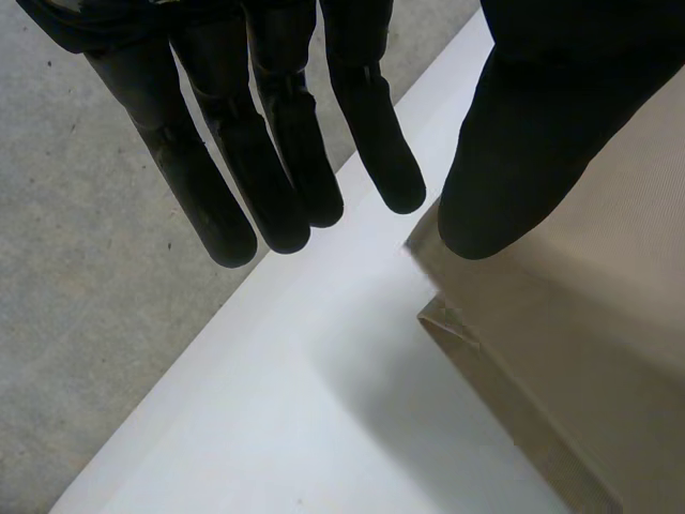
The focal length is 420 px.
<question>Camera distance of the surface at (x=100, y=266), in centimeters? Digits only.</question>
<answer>49.1</answer>
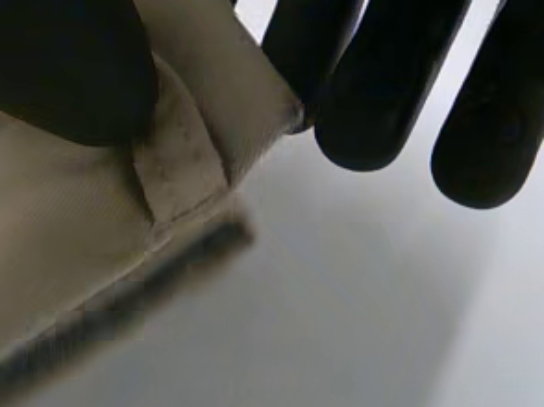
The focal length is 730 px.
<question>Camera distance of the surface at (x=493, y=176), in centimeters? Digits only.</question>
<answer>11.6</answer>
